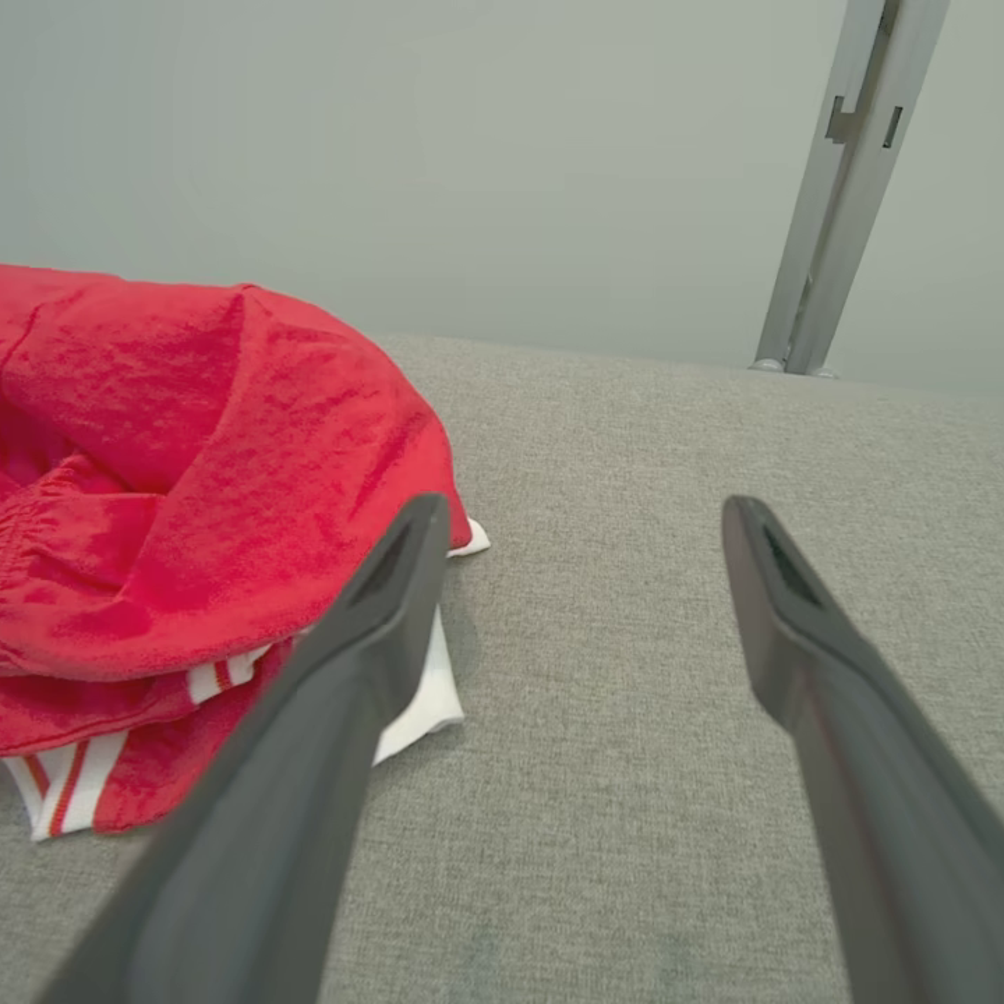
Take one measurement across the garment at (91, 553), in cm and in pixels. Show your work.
Real size ≈ 15.9 cm
Edge pixels: (36, 838), (144, 284)
Apparent size = √((144 - 36)² + (838 - 284)²) = 564 px
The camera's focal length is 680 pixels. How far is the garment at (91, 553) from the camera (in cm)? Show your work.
Distance = focal length × real size / apparent size = 680 × 15.9 / 564 = 19.2 cm
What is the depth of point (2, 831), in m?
0.179
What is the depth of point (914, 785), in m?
0.064
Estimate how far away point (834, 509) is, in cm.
31.2
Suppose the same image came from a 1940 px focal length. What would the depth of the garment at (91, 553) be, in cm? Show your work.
Distance = focal length × real size / apparent size = 1940 × 15.9 / 564 = 54.7 cm
